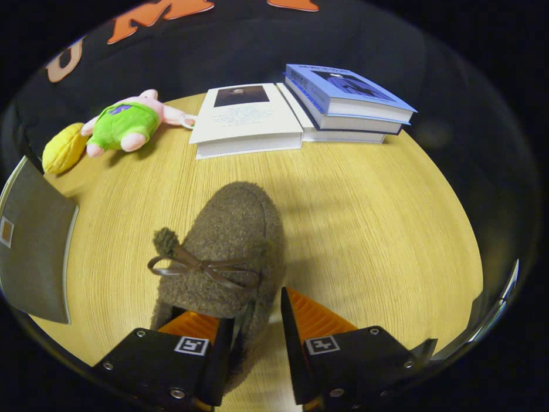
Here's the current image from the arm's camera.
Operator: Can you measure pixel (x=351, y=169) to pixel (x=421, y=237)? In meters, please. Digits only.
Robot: 0.151
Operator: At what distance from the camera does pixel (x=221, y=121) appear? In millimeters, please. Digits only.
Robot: 275
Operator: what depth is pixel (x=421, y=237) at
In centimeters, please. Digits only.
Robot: 20.0
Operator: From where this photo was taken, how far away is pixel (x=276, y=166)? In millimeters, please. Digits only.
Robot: 261
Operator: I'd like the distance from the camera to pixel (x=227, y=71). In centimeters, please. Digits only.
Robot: 42.9
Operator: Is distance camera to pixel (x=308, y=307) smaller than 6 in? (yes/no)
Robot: Yes.
